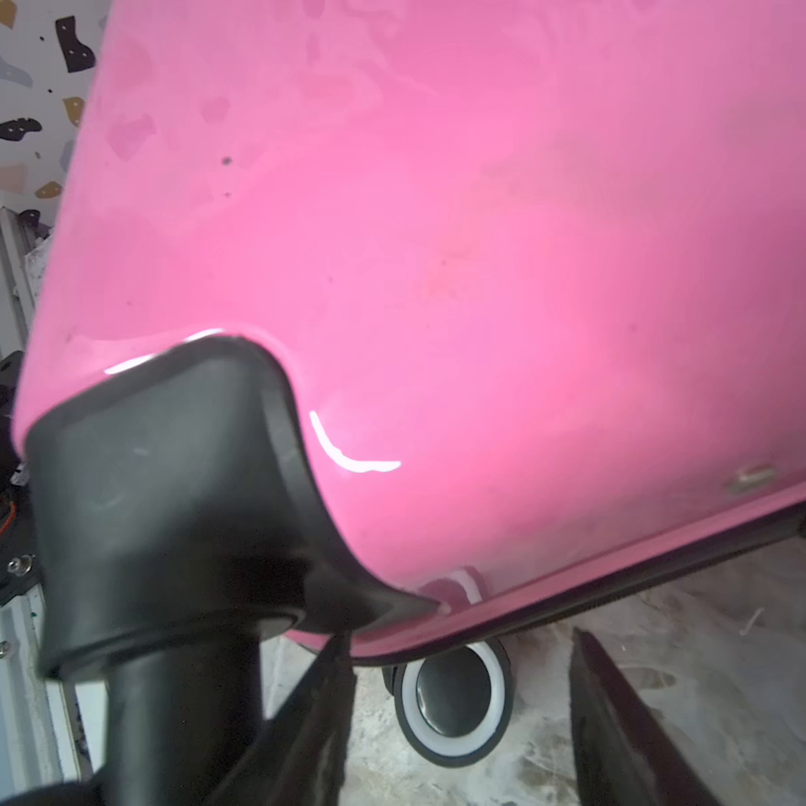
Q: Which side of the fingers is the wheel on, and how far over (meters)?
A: 0.005 m left.
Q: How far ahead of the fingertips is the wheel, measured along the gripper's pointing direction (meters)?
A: 0.081 m.
